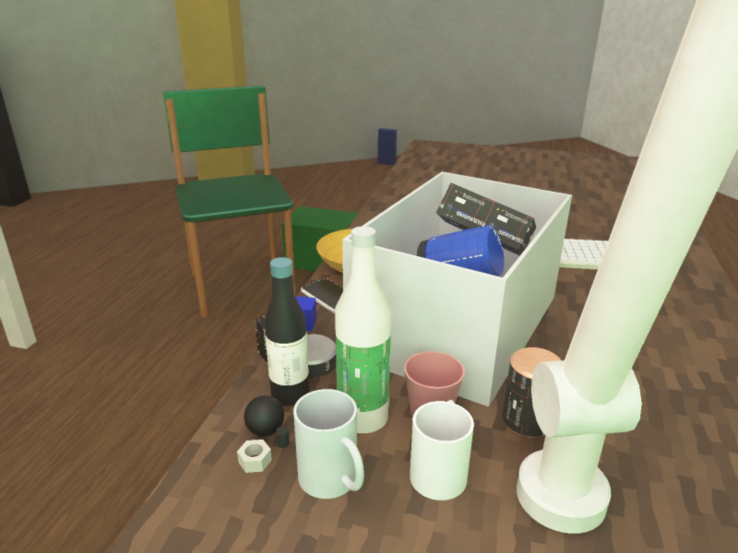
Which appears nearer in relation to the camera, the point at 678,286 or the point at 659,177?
the point at 659,177

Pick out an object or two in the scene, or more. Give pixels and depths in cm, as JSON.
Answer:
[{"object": "jar", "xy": [467, 250], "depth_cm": 94.2}, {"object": "bottle", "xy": [286, 337], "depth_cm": 85.0}, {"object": "nut", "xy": [255, 461], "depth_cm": 78.4}, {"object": "cup", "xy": [433, 375], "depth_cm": 91.0}]

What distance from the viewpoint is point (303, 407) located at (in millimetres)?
762

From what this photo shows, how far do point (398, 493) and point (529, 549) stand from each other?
0.555 feet

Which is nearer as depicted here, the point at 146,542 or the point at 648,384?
the point at 146,542

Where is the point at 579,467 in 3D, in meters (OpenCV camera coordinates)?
(0.243, 0.221, 0.689)

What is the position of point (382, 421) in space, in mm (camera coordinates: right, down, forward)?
(19, 211, 865)

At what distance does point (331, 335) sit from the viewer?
1.078 metres

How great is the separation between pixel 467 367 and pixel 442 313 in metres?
0.093

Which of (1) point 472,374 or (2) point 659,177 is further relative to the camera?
(1) point 472,374

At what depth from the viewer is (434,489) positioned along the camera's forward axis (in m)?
0.747

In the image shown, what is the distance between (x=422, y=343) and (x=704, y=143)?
0.552 m

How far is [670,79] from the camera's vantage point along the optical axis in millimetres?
445

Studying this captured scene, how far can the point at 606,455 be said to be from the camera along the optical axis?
0.824 m

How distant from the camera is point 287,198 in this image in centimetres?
245.6

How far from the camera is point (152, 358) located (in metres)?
2.252

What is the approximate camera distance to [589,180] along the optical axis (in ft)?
6.028

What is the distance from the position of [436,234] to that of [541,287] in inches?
11.10
